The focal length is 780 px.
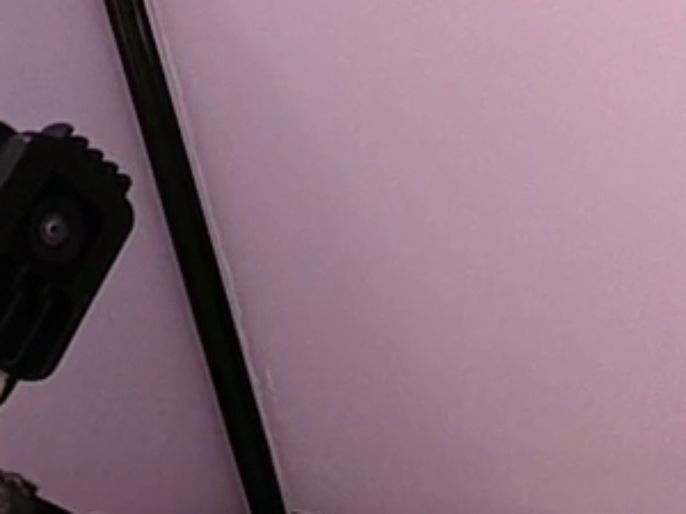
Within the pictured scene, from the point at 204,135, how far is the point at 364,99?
20.9cm

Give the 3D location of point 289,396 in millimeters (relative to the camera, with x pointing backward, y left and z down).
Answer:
(-823, 56, 148)

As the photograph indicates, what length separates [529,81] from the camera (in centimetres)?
56.8

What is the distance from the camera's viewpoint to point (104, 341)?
75.0cm

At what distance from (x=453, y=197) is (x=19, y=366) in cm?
50.7

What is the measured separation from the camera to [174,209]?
0.817 meters

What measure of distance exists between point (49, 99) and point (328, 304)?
0.339 meters

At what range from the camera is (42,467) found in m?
0.681

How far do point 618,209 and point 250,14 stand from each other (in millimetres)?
376

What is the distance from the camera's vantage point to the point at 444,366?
68.5cm

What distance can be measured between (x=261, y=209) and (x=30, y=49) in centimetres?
28.0

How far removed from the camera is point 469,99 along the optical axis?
0.603 metres

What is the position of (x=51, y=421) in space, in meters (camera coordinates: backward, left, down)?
(-0.692, 0.274, 0.156)

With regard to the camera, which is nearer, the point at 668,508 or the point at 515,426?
the point at 668,508

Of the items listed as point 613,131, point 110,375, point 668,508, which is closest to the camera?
point 613,131

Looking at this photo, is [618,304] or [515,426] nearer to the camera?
[618,304]

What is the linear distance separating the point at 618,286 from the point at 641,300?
0.021 meters

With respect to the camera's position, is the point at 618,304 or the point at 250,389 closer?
the point at 618,304

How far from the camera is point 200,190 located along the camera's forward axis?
82.3cm

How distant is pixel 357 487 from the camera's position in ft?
2.590

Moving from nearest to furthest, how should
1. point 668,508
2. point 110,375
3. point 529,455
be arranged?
point 668,508
point 529,455
point 110,375

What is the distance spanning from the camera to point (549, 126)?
0.570 metres

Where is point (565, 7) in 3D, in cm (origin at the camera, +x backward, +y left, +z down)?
(-53.5, -16.5, -17.8)
